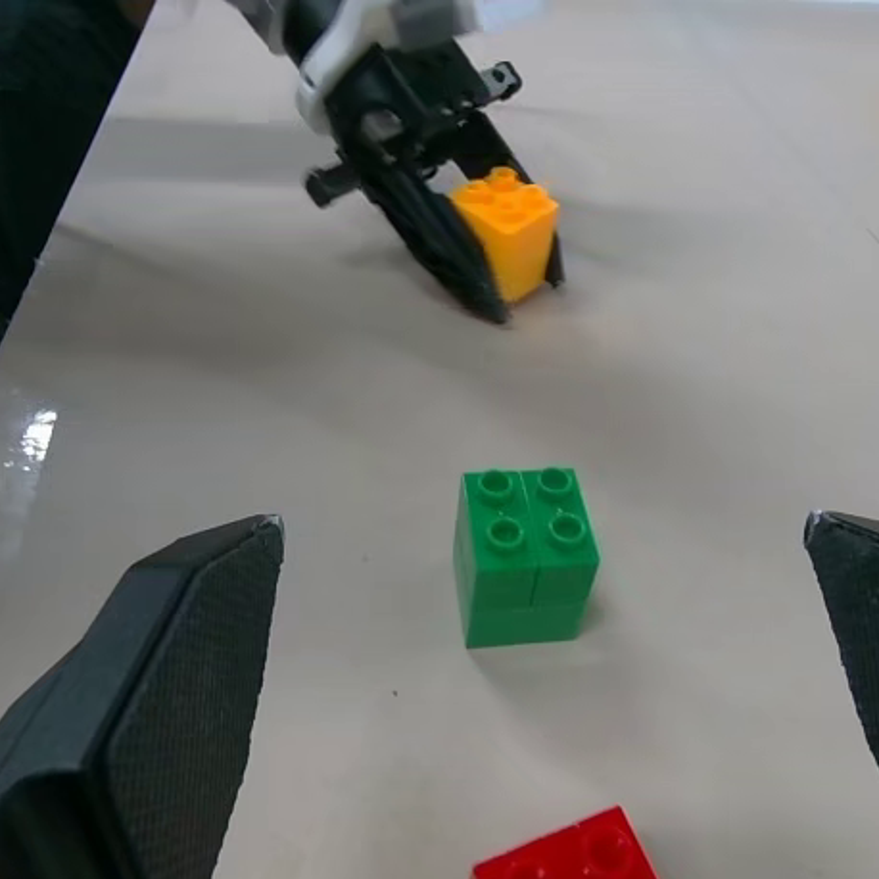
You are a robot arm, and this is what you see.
What gripper opening do I need for the held yellow-orange cube located at (507, 229)? Use m. Round it.

0.03 meters

How far does the held yellow-orange cube located at (507, 229) extend at its longest? Use m. Round it.

0.04 meters

What is the direct line distance between the red cube located at (578, 874) and the green cube located at (526, 553)? Use m. Round it.

0.07 meters

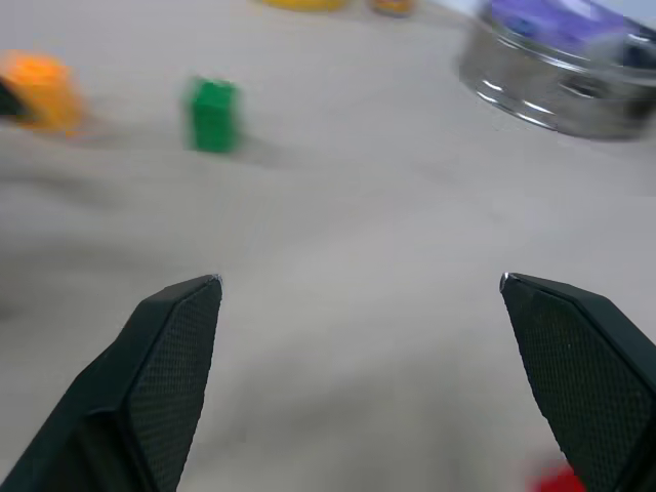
What gripper opening do I need for the green cube? Use m. Round it.

0.03 meters

How far does the green cube extend at its longest? Use m. Round it.

0.05 meters

